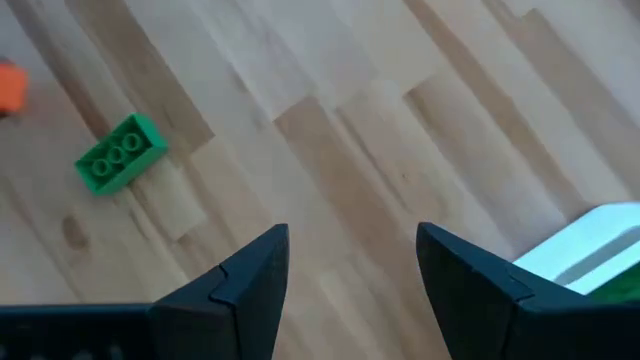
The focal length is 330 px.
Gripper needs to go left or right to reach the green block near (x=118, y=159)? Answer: left
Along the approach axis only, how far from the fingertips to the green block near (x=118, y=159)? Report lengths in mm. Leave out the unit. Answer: 148
